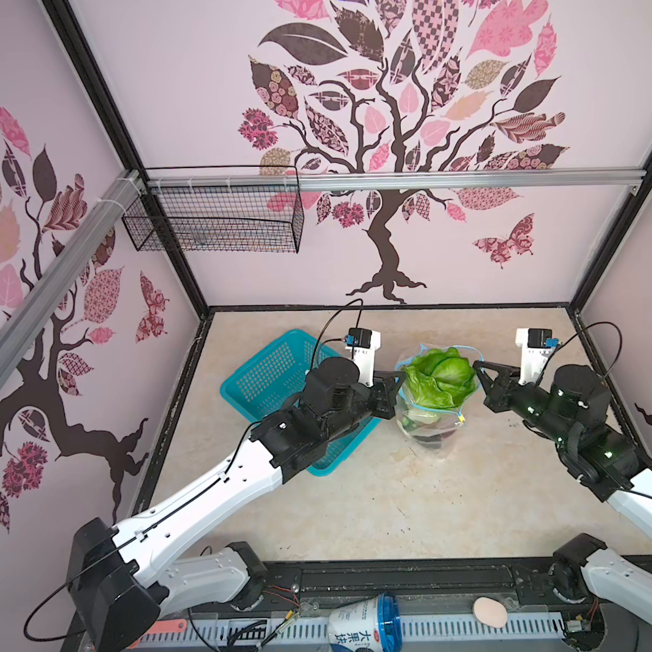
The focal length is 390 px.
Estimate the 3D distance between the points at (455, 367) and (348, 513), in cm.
40.7
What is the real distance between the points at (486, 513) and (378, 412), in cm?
40.9
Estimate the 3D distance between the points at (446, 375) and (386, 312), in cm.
52.3
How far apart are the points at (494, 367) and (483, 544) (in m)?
0.398
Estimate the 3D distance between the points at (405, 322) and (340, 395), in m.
0.706
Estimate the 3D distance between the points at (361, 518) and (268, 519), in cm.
20.0
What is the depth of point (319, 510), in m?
0.856
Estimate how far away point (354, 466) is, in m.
0.922
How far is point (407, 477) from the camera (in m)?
0.903
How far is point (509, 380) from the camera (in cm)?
60.8
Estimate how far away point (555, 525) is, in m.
0.831
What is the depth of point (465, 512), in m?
0.857
